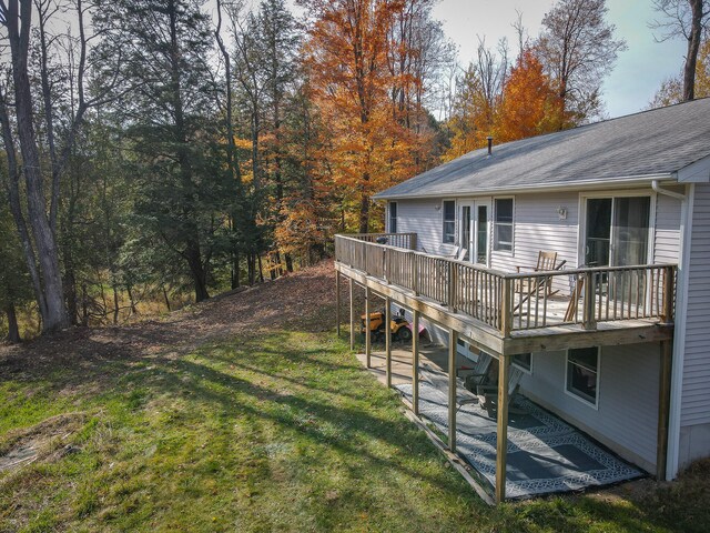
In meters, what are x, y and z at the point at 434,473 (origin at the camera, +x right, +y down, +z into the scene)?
(1.28, 3.34, 7.23)

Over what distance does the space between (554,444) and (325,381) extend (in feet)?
17.6

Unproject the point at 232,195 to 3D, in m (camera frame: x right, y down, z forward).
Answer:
(-6.60, -3.79, 24.14)

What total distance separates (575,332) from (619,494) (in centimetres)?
257

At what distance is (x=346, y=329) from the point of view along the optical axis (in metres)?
15.7

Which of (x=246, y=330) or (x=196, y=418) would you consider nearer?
(x=196, y=418)

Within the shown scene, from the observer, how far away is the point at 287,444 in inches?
325

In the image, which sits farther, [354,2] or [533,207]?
[354,2]

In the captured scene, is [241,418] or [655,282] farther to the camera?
[241,418]

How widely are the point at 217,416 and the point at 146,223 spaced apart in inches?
596

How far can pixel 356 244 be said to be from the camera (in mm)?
12891

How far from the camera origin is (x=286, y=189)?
93.2 ft

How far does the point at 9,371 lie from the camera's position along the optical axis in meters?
12.9

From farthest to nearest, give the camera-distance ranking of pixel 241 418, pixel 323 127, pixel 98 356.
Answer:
pixel 323 127, pixel 98 356, pixel 241 418

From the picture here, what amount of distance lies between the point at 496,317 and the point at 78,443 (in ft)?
26.0

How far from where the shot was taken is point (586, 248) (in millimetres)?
8477

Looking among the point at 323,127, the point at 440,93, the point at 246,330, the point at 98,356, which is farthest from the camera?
the point at 440,93

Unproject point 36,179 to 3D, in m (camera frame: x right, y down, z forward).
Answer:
(-11.16, -3.05, 15.70)

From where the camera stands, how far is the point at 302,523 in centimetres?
616

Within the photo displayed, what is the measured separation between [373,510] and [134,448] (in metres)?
4.64

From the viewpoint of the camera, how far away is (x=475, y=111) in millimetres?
25547

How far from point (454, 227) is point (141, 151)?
1645cm

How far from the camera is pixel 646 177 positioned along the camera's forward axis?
6312 millimetres
